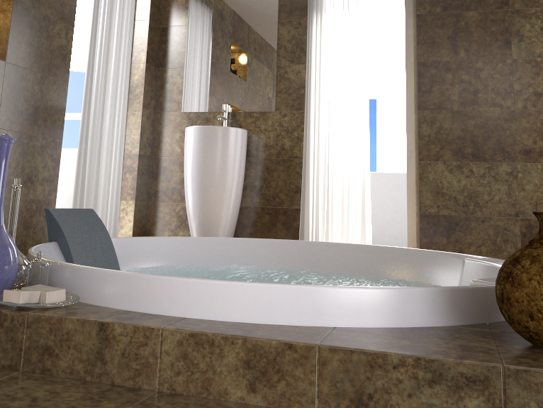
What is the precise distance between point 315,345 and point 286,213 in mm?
3327

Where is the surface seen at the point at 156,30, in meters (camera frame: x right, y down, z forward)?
(-0.94, -1.40, 4.83)

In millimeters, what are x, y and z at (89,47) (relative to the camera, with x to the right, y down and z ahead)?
(-1190, -1007, 3861)

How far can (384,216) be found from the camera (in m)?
6.96

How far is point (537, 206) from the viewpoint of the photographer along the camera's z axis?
13.6 feet

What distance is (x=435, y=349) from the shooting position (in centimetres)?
129

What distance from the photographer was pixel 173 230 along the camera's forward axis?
15.9 feet

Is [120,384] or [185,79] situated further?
[185,79]

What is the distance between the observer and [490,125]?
422 centimetres

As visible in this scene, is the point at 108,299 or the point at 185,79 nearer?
the point at 108,299

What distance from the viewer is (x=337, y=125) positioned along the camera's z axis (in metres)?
4.47

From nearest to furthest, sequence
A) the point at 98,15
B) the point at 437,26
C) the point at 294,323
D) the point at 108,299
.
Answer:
1. the point at 294,323
2. the point at 108,299
3. the point at 98,15
4. the point at 437,26

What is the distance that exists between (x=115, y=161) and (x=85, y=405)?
10.4 feet

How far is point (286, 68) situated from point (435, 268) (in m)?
2.31

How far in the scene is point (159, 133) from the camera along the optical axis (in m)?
4.88

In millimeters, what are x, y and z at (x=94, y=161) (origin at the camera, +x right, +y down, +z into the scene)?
(-1158, -275, 4011)

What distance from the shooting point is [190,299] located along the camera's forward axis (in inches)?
58.4

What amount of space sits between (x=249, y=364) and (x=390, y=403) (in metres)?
0.28

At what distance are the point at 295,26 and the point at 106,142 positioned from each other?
5.49 ft

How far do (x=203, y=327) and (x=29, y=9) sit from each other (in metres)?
2.64

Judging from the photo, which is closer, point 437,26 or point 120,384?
point 120,384

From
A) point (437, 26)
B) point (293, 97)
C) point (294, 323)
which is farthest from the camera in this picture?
point (293, 97)

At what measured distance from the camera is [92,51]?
3869mm
